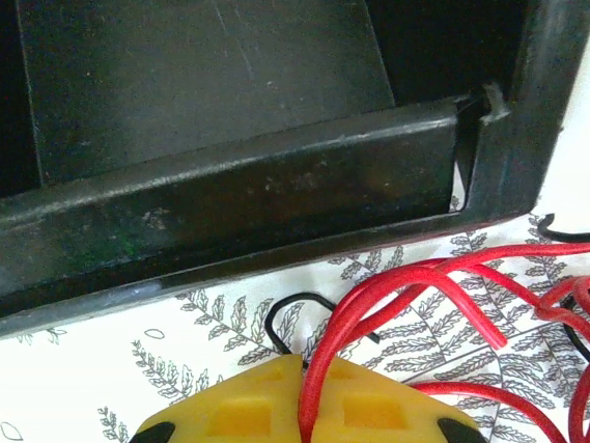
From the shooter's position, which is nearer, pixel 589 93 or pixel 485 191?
pixel 485 191

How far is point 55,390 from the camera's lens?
10.2 centimetres

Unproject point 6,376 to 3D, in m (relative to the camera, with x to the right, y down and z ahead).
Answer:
(-0.074, 0.040, 0.102)

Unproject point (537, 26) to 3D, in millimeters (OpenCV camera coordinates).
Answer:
(31, -25, 51)

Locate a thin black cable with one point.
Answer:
(269, 321)

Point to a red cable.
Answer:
(398, 289)

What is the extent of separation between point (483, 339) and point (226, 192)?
0.255 ft

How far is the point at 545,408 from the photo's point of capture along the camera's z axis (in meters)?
0.098

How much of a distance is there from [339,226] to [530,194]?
34 mm

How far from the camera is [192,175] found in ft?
0.199

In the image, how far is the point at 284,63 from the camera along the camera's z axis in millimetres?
111

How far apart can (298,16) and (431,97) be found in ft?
0.169

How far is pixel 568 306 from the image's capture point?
0.100 meters

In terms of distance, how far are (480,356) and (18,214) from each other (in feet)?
0.340

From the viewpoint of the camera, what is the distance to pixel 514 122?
6.0 cm

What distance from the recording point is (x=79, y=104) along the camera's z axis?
110mm

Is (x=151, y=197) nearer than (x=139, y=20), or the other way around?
(x=151, y=197)

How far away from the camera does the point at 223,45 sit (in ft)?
0.369
